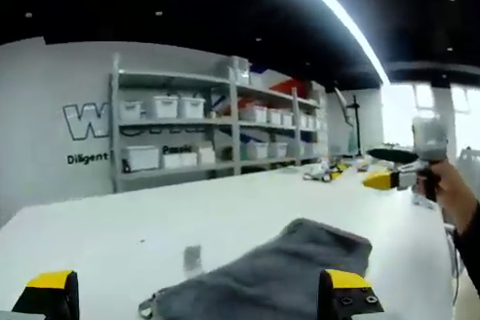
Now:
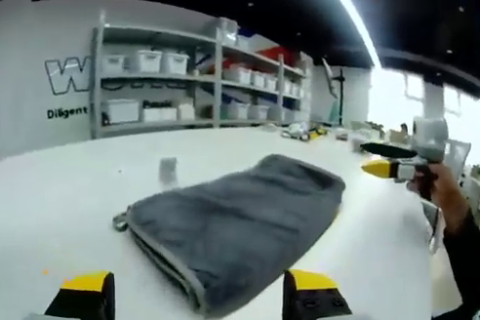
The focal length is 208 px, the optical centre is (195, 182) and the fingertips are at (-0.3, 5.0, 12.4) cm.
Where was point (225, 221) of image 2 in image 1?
[250, 314]
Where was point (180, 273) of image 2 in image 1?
out of view
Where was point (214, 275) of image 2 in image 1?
out of view
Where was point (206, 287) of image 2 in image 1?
out of view
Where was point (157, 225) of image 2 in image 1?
out of view
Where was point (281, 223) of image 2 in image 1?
[306, 312]
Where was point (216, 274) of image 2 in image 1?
out of view
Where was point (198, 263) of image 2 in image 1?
out of view
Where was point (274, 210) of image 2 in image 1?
[299, 293]
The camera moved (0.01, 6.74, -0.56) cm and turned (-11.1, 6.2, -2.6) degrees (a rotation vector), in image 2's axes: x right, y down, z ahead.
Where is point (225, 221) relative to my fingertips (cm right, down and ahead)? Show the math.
Match in image 1: (250, 314)
Lens distortion: too large to triangulate
Estimated depth ≈ 23.0 cm
Right of the camera = (x − centre x) × depth ÷ focal length = (225 − 195) × 23.0 ÷ 208 = 3.3 cm
Down from the camera = (y − centre y) × depth ÷ focal length = (221 − 182) × 23.0 ÷ 208 = 4.3 cm
Offset = (right, down, depth) − fingertips = (3.3, 4.3, 23.0) − (-0.3, 5.0, 12.4) = (3.6, -0.7, 10.6) cm
Is that point where the fingertips would close? no
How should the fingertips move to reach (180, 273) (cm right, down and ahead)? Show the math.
Match in image 1: out of view, so can't triangulate
Estimated depth ≈ 16.0 cm
Right of the camera ≈ -1.3 cm
Down from the camera ≈ 7.5 cm
Offset = (right, down, depth) − fingertips = (-1.3, 7.5, 16.0) − (-0.3, 5.0, 12.4) = (-1.0, 2.5, 3.6) cm
Is that point where the fingertips would close? no
